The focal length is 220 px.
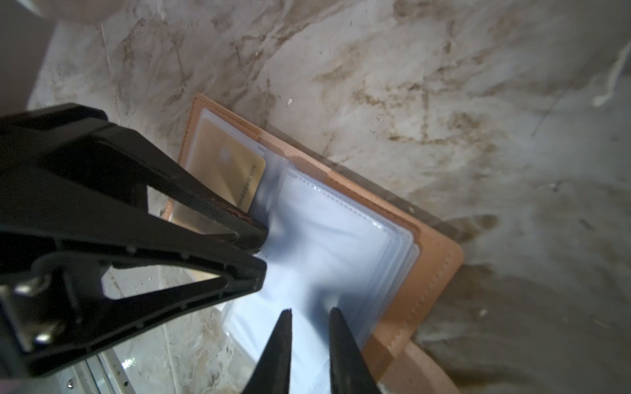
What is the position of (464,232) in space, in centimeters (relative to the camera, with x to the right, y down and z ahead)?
(5.5, 1.2, 8.0)

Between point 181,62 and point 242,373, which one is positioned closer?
point 242,373

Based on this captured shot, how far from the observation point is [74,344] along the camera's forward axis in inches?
2.92

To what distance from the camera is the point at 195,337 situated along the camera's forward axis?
0.506 feet

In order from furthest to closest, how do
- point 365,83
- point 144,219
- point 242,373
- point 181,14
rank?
point 181,14 > point 242,373 > point 365,83 > point 144,219

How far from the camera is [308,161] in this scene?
0.355 feet

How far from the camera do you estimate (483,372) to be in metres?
0.08

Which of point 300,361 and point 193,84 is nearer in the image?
point 300,361

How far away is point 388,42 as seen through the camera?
0.09 metres

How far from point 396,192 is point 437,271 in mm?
31

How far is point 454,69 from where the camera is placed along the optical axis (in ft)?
0.26

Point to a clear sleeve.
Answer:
[306,245]

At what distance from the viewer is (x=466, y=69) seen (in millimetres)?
79

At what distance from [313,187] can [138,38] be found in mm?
203

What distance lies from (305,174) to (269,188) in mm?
21

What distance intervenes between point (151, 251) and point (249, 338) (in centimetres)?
8.2

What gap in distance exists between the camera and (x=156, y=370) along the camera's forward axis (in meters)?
0.18

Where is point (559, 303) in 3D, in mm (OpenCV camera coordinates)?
(77, 31, 69)
